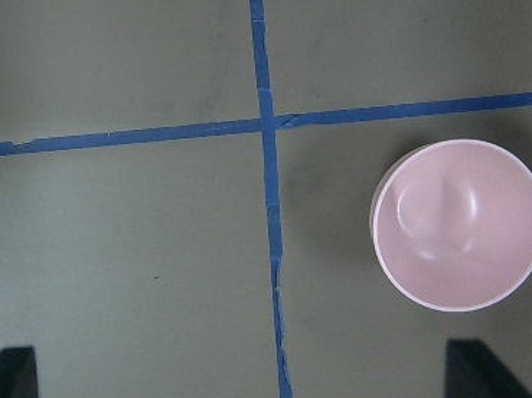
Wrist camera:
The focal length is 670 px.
- gripper advance to level with the bowl seen at (x=460, y=225): 0.345 m.
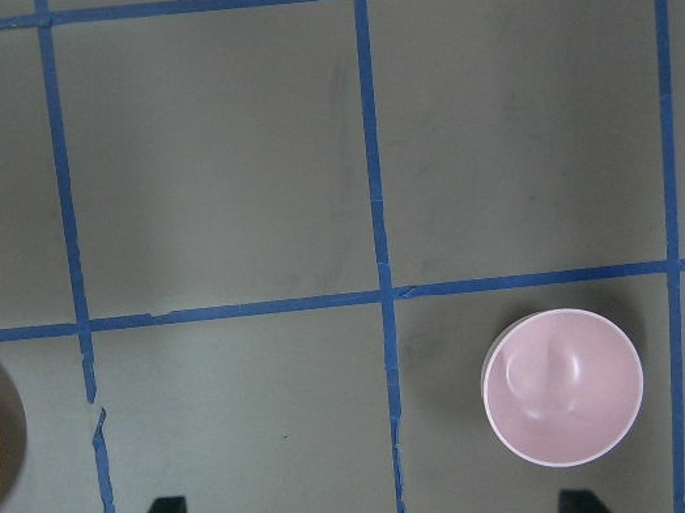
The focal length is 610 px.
- gripper advance to level with the bowl seen at (x=562, y=387): 0.339 m.
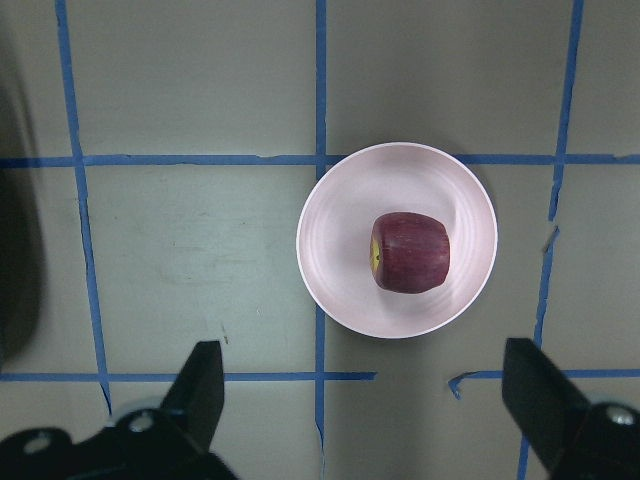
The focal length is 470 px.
- gripper advance to level with the apple seen at (x=409, y=251): 0.246 m.
